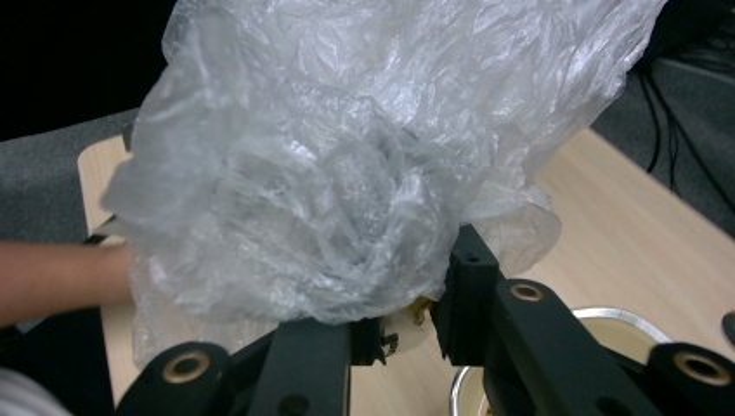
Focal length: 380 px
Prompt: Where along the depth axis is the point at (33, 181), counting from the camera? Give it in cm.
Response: About 119.4cm from the camera.

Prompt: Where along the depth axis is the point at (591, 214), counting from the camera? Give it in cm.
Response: About 41.5cm from the camera.

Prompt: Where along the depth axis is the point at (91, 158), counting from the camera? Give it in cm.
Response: About 44.5cm from the camera.

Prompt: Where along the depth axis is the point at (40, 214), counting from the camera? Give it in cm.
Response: About 112.6cm from the camera.

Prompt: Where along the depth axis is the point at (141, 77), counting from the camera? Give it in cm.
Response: About 112.2cm from the camera.

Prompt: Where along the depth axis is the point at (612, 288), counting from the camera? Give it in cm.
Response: About 36.5cm from the camera.

